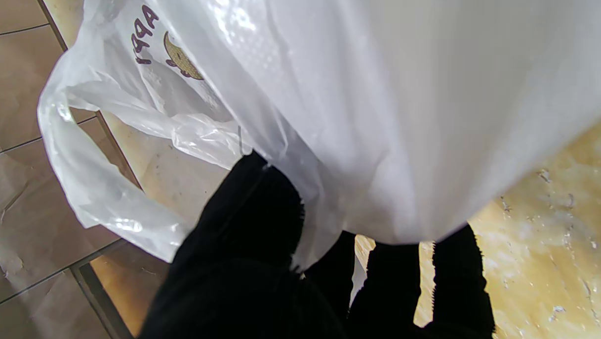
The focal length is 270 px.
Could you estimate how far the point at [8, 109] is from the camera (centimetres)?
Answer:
47.4
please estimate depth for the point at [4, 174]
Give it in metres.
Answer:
0.451
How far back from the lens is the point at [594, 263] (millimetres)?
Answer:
136
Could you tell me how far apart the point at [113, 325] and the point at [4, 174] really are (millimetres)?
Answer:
315
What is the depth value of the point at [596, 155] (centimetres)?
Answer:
11.6
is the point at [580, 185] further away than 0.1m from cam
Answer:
Yes
